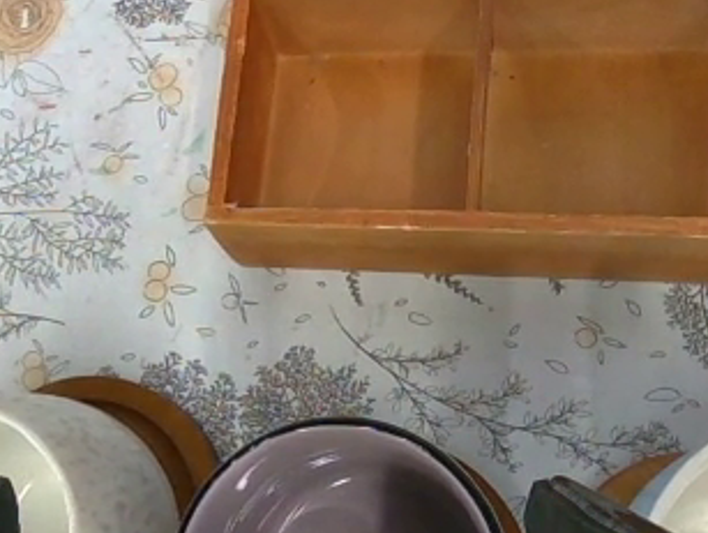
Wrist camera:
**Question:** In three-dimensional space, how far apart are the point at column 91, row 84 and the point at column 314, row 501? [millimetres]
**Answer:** 202

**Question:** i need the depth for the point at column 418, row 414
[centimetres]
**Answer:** 32.4

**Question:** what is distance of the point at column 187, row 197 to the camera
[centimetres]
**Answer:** 36.3

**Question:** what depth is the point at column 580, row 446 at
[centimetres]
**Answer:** 31.3

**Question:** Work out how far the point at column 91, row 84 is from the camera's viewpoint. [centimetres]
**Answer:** 38.5

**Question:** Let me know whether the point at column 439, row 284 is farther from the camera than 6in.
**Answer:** yes

